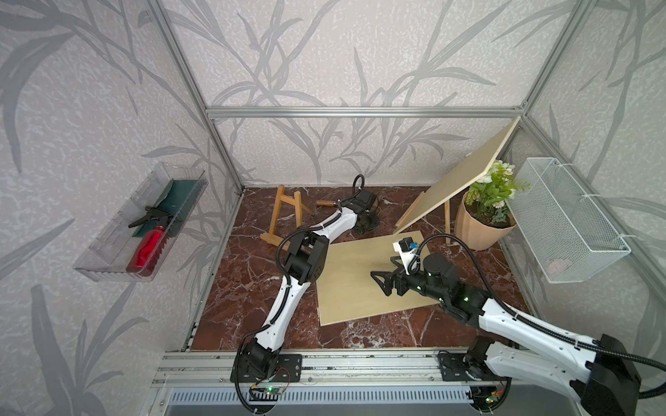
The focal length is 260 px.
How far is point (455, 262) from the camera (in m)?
0.981
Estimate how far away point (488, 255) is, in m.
0.997
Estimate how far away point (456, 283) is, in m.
0.592
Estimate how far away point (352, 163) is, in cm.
117.5
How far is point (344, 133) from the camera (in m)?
1.057
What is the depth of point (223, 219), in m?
1.142
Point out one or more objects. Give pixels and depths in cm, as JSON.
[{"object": "green white-flowered plant", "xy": [492, 193], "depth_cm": 84.0}, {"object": "beige ribbed flower pot", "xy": [478, 226], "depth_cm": 86.9}]
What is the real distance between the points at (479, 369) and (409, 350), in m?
0.210
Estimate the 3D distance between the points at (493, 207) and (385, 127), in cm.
51.2
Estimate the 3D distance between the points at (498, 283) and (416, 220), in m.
0.410
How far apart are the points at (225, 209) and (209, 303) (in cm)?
43.5
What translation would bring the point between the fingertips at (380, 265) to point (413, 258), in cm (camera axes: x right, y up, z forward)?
7.4, 4.1, -10.0
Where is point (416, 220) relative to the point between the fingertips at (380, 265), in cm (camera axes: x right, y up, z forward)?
12.5, 13.1, 7.0
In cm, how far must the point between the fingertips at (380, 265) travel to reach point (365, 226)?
21.4
